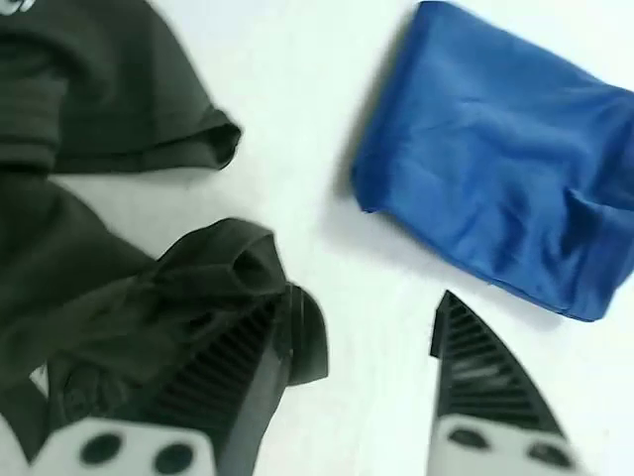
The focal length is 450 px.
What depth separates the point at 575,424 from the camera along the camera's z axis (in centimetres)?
24.5

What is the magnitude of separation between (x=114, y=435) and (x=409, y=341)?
178 mm

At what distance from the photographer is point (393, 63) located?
257mm

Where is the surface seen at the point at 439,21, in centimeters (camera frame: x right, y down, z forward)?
(6.2, -11.9, 24.7)

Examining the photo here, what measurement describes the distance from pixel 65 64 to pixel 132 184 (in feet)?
0.196

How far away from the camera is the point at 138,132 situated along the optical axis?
20.7cm

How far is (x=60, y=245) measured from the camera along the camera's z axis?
186 mm

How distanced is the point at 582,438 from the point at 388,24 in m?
0.257

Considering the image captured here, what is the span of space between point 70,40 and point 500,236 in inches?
8.97

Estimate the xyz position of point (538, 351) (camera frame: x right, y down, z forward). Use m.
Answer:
(0.117, 0.063, 0.248)

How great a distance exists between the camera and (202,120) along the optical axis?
0.695 feet

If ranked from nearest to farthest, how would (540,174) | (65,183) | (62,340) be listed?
1. (62,340)
2. (65,183)
3. (540,174)

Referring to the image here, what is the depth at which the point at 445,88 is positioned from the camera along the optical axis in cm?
23.6

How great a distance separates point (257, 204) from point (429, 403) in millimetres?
134

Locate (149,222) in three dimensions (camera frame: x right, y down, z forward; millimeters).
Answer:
(-85, -7, 212)

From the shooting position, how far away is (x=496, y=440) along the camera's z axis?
74 millimetres

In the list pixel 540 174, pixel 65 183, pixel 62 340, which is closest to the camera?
pixel 62 340

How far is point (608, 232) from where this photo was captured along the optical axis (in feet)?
0.763

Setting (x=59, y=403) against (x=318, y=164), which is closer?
(x=59, y=403)

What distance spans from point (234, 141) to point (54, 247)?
91mm

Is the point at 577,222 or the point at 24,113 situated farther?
the point at 577,222

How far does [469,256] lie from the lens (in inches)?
9.04

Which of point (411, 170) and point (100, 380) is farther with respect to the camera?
point (411, 170)
